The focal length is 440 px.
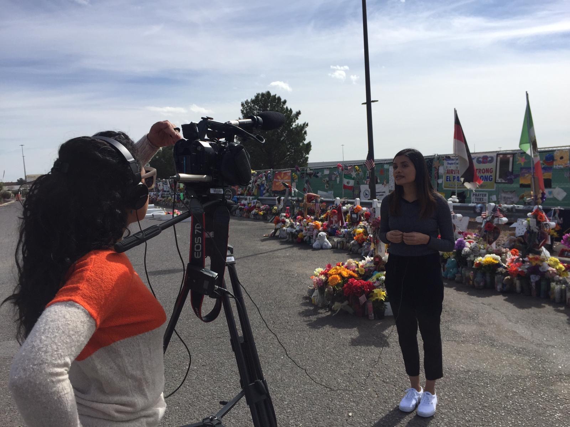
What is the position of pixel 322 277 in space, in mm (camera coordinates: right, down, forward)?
(467, 798, 5578)

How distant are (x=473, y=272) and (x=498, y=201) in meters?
4.94

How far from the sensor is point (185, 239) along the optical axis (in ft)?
39.9

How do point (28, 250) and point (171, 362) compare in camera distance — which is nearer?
point (28, 250)

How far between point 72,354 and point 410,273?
8.28ft

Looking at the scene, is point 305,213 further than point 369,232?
Yes

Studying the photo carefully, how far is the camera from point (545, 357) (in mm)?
3910

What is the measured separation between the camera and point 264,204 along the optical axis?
18.7 meters

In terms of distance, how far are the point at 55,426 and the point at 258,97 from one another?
4452cm

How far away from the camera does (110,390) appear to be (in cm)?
125

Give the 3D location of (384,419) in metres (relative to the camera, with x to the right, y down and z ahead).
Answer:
(0.69, 1.42, 3.06)

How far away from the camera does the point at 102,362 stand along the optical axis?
122 cm

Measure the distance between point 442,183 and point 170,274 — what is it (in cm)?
787

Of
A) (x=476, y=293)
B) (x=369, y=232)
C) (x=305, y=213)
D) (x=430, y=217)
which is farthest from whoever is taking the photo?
(x=305, y=213)

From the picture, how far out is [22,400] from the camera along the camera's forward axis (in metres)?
0.98

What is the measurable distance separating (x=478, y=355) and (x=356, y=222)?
6433 millimetres

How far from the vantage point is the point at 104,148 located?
132cm

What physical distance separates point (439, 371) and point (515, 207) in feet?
17.7

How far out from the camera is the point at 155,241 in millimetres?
11945

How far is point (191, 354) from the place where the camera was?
4164 millimetres

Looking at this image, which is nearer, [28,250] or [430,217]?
[28,250]

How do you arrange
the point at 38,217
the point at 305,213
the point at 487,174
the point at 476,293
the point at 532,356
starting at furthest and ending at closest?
the point at 305,213, the point at 487,174, the point at 476,293, the point at 532,356, the point at 38,217

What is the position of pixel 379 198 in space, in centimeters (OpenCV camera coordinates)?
(321, -51, 1502)
